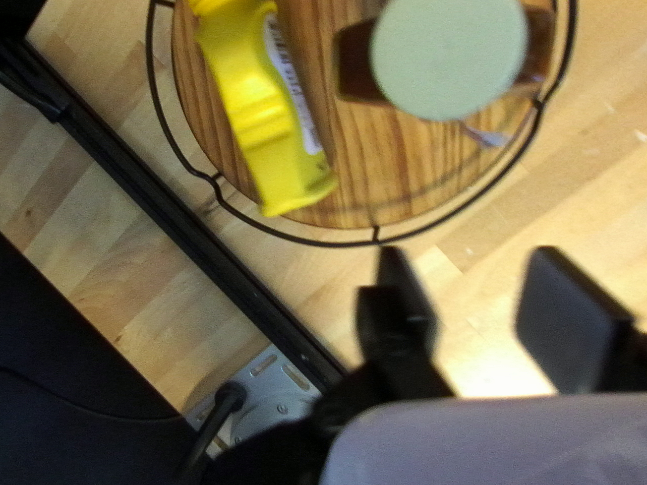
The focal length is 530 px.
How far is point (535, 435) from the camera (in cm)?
7.4
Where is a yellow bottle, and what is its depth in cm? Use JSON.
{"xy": [259, 99], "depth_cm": 27.7}
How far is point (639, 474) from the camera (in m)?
0.07
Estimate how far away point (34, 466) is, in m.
0.69
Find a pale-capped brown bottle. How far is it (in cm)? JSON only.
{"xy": [449, 45], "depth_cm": 12.8}
